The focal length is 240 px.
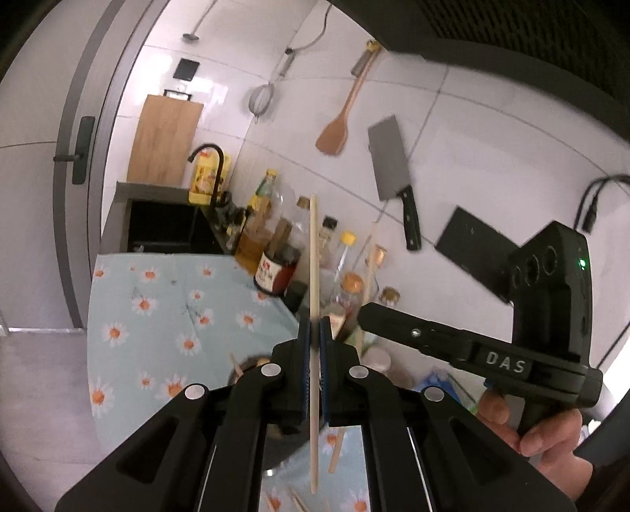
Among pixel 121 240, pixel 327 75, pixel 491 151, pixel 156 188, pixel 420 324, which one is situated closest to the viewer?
pixel 420 324

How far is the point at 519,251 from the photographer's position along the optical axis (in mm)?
151

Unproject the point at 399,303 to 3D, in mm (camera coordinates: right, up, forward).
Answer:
(163, -80, 458)

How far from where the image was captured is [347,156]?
1.795 ft

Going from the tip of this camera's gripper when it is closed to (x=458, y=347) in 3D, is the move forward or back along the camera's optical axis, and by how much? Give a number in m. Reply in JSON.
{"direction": "back", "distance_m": 0.035}

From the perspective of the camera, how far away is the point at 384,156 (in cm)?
46.1

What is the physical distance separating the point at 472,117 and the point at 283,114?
0.646 meters

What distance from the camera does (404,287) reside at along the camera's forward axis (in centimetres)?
44.9

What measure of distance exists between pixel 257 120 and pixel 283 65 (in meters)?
0.270

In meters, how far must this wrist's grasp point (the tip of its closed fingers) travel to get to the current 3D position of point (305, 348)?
0.037

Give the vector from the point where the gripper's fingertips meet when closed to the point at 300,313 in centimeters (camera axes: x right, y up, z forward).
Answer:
(-3.7, -8.3, 42.9)

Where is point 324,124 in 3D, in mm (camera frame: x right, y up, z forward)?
(21, 388, 602)

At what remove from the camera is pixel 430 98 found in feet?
1.245

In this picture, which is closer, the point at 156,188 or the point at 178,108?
the point at 178,108

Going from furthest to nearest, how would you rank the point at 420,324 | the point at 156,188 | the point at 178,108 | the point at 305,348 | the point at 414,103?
the point at 156,188
the point at 178,108
the point at 414,103
the point at 420,324
the point at 305,348

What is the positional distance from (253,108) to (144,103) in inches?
17.64

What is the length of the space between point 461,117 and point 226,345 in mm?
627

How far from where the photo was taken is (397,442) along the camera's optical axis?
48 millimetres

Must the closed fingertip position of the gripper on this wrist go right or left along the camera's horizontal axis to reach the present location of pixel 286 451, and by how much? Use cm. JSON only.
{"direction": "left", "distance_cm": 3.0}

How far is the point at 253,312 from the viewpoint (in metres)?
0.534

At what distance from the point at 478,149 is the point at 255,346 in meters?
0.563

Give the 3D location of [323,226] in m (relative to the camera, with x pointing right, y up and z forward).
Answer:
(0.015, 0.081, 0.526)

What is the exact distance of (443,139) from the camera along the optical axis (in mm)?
374

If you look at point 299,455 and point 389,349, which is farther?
point 389,349

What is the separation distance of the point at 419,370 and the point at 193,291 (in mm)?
513

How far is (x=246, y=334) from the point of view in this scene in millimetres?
469
